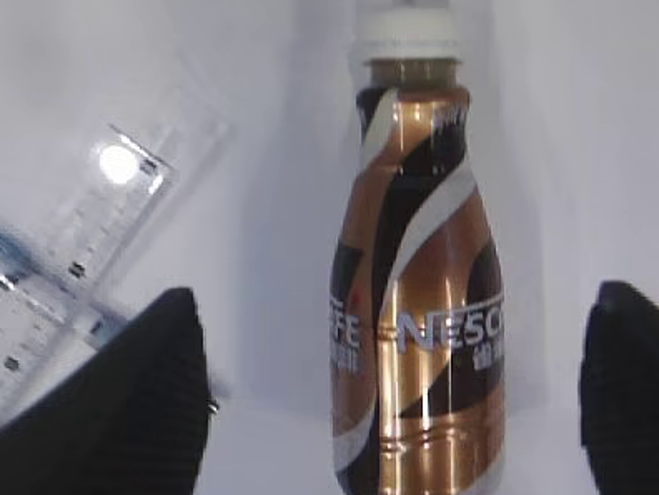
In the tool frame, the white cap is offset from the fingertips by 0 inches to the right, 0 inches up and 6 inches forward.
